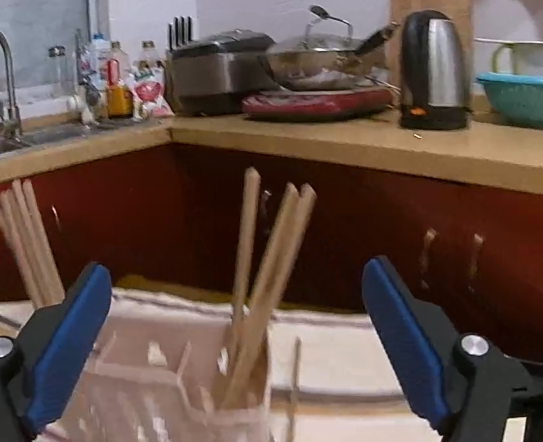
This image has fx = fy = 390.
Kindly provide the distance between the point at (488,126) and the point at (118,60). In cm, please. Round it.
113 centimetres.
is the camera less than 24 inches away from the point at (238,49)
No.
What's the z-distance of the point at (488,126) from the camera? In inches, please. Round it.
28 inches.
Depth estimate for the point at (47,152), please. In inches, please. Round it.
28 inches.
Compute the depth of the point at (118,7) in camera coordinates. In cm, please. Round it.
128 centimetres.
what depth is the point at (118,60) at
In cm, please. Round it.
116 centimetres.
